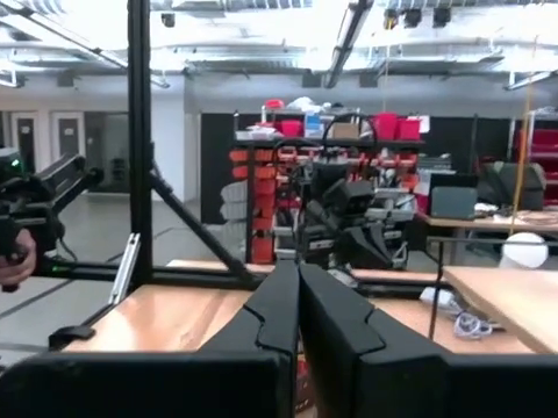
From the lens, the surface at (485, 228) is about 2.15 meters away.
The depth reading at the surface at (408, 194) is 2.33 meters.
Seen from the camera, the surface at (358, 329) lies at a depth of 0.06 meters.
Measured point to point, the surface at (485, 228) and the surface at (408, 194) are 0.45 meters apart.
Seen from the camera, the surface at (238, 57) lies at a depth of 4.45 meters.
